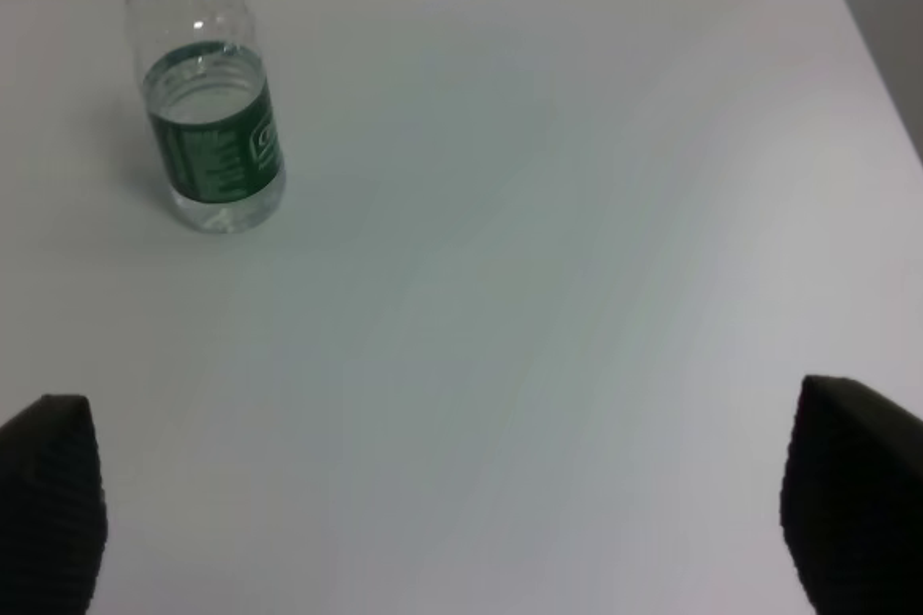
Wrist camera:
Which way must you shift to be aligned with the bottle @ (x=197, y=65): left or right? Left
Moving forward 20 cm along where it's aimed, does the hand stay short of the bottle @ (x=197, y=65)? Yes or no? Yes
